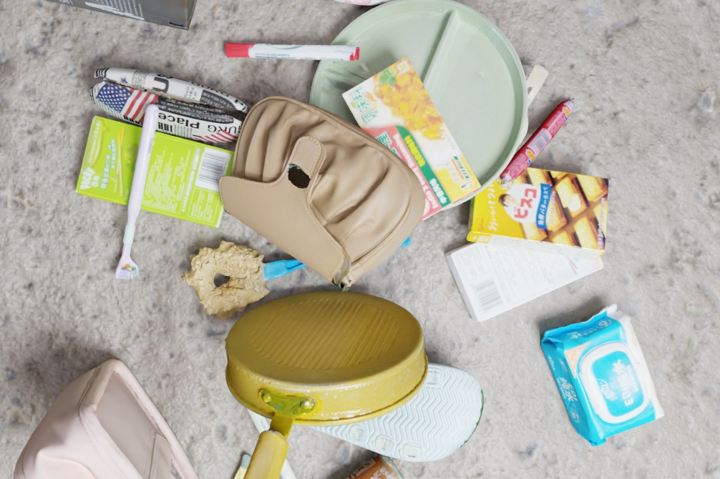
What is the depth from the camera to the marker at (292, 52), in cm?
70.5
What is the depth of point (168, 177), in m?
0.70
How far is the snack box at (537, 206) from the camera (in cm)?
71.1
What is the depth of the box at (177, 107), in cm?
68.9
